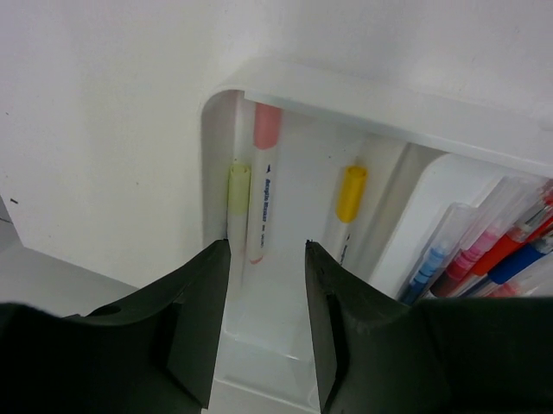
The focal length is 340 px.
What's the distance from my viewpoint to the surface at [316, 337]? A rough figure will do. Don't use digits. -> eleven centimetres
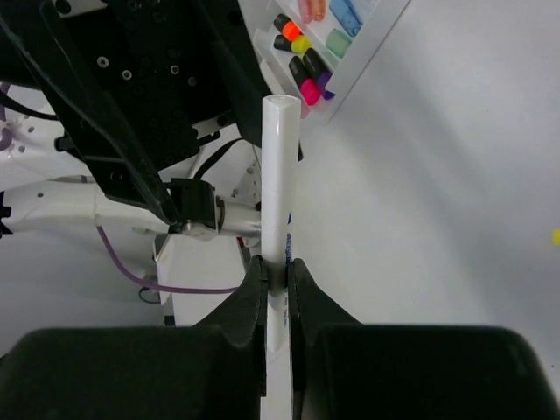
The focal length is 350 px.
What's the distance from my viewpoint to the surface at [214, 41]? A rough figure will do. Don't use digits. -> seventeen centimetres
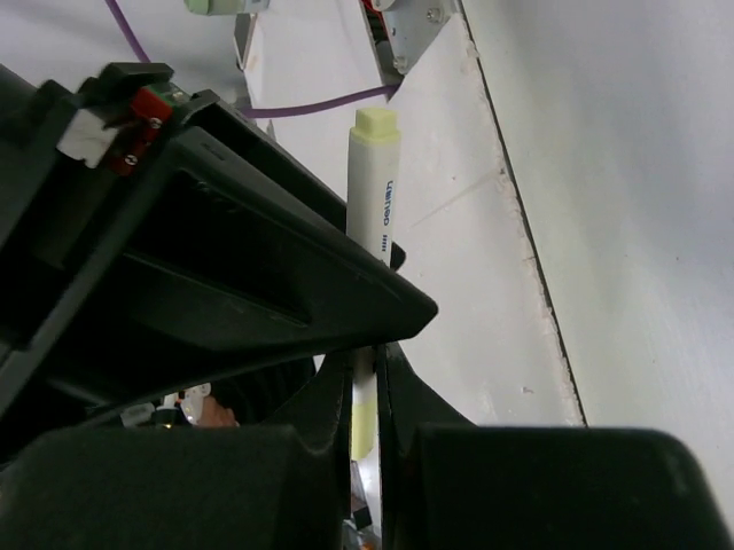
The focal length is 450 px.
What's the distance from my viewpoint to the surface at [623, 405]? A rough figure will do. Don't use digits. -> twenty-eight centimetres
